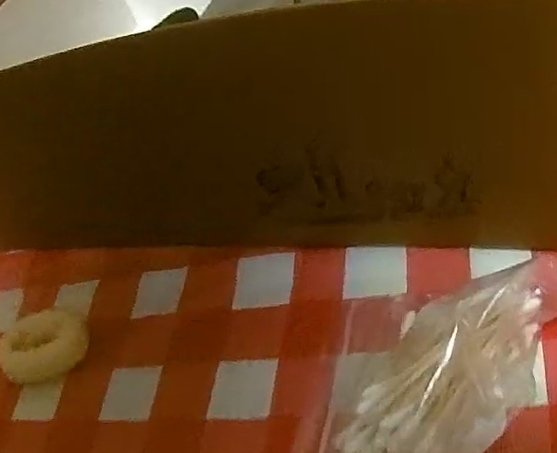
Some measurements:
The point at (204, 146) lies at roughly 253 mm from the camera.
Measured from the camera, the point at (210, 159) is 259 mm away.
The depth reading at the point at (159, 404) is 259 mm.
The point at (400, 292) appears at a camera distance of 255 mm.
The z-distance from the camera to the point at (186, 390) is 260 mm.
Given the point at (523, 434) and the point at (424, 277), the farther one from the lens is the point at (424, 277).
